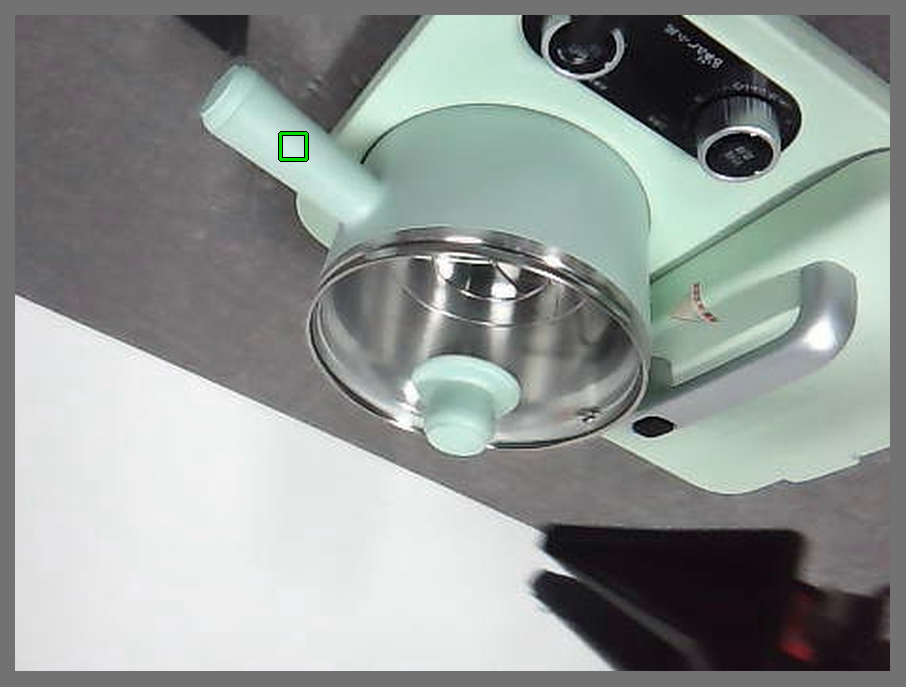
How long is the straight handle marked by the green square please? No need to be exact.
about 84 mm
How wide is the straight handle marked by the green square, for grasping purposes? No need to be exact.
about 29 mm
